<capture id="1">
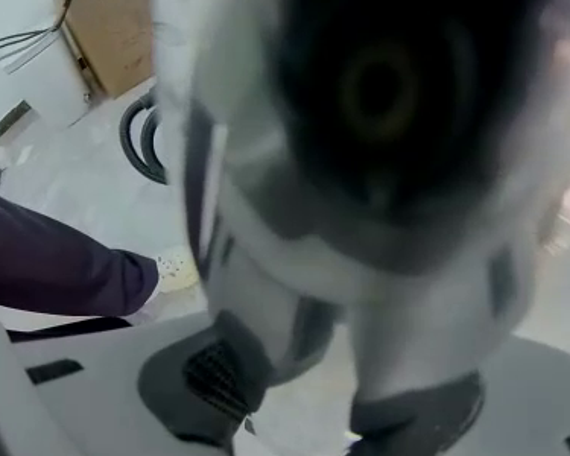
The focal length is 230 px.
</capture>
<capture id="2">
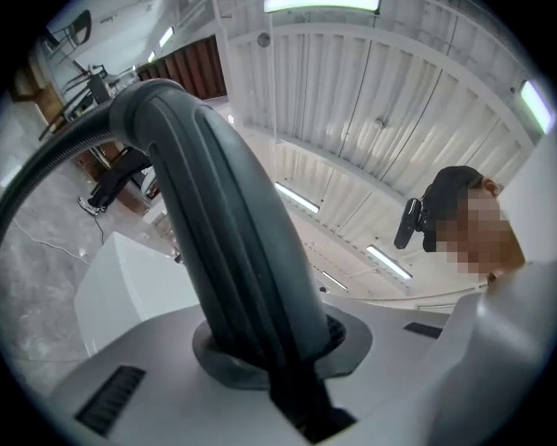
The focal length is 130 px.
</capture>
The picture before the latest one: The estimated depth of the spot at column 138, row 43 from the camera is 0.86 meters.
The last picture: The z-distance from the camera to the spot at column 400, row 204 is 1.44 meters.
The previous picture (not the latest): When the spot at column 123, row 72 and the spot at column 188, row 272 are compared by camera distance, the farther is the spot at column 123, row 72.
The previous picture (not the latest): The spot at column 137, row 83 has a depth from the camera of 1.02 meters.
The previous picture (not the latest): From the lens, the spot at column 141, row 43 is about 0.87 meters away.
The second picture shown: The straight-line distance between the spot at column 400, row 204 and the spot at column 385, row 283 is 2.89 meters.
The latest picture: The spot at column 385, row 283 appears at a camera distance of 3.02 meters.
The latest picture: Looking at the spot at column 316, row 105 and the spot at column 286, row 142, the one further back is the spot at column 286, row 142.
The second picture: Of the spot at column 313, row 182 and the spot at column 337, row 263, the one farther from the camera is the spot at column 337, row 263.
